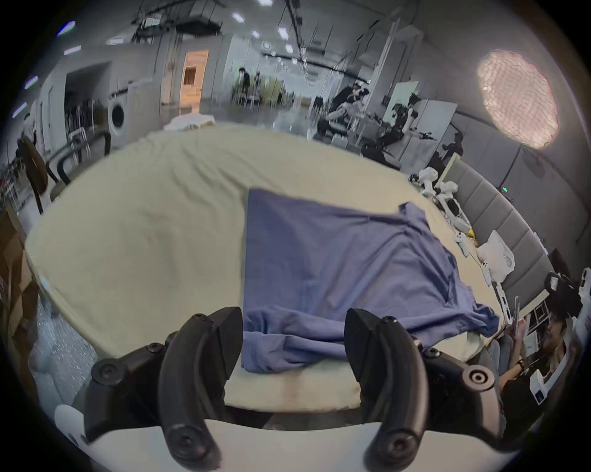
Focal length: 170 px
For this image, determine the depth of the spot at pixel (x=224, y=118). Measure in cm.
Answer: 317.2 cm
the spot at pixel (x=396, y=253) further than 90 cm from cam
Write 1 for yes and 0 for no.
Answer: 0
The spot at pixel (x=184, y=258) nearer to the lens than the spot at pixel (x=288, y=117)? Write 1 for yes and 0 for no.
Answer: 1
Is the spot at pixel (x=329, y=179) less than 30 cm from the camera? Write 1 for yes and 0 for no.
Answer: 0
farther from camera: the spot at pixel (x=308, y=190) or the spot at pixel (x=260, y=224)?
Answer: the spot at pixel (x=308, y=190)
